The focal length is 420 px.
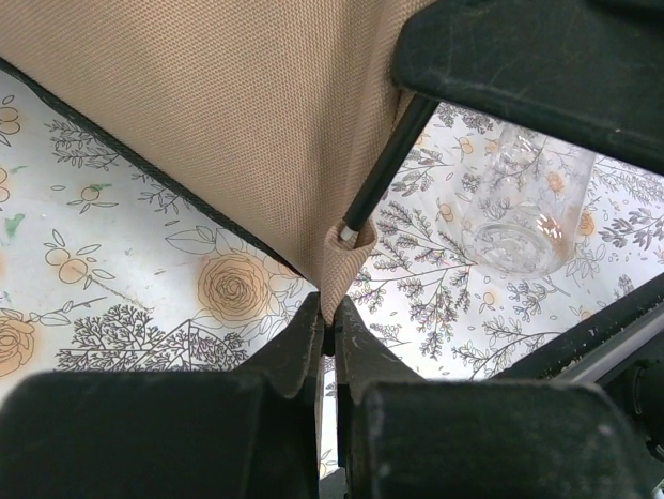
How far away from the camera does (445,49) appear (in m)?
0.081

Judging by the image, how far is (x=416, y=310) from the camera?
263 mm

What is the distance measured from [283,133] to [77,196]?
0.482 ft

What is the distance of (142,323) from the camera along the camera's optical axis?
0.666ft

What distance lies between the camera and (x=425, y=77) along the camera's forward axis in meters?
0.083

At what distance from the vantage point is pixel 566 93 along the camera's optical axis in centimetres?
7.6

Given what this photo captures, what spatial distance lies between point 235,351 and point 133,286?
6.1cm

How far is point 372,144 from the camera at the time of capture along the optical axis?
0.109 m

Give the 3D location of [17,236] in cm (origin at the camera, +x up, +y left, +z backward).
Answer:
(0.6, 14.9, -19.6)

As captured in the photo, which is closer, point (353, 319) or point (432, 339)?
point (353, 319)

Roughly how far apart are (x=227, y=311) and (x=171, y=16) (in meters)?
0.146

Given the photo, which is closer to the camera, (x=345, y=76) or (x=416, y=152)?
(x=345, y=76)

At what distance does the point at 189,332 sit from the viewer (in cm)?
21.0

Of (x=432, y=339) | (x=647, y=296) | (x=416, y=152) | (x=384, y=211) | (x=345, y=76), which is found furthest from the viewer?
(x=647, y=296)

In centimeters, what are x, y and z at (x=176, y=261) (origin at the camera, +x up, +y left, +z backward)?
(-0.6, 8.2, -21.9)

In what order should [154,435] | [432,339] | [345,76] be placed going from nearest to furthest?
[154,435], [345,76], [432,339]

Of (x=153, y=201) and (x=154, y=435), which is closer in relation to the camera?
(x=154, y=435)

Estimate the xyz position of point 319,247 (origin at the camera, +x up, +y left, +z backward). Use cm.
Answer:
(0.1, 0.4, -13.8)

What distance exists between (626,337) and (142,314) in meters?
0.352

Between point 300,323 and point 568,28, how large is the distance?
0.289 ft

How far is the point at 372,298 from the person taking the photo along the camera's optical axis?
254 millimetres

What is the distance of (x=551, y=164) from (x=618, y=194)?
0.084 meters

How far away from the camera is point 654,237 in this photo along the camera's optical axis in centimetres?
38.5
